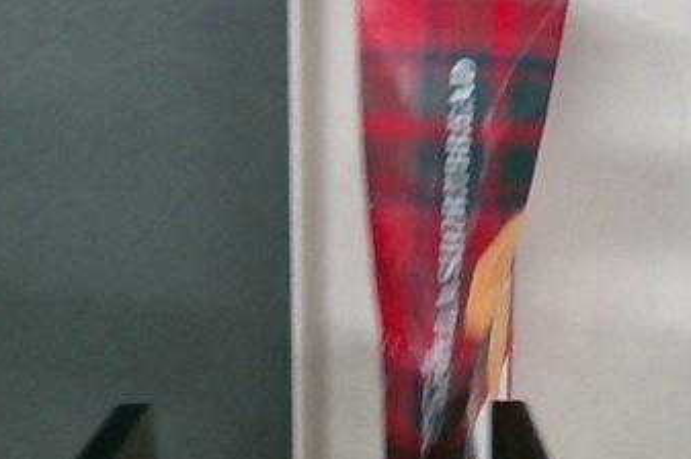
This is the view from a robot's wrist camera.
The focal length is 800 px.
Quick one: fingertip distance to the red cookie box @ x=452, y=285 in cm?

4.3 cm.

